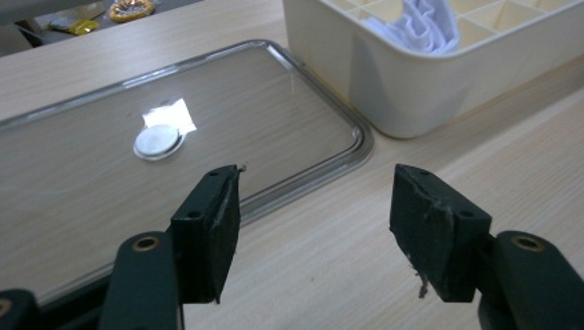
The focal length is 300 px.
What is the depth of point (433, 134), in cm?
23.7
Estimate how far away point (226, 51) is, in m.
0.328
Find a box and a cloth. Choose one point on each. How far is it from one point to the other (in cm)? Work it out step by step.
Box: pixel (411, 88), depth ≈ 19.5 cm
Cloth: pixel (424, 17), depth ≈ 21.4 cm
Offset in the image plane ≈ 6.0 cm
Depth offset = 21.4 − 19.5 = 1.9 cm
Straight-line distance = √(offset in the image plane² + depth offset²) = √(6.0² + 1.9²) = 6.3 cm
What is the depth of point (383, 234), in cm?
18.4
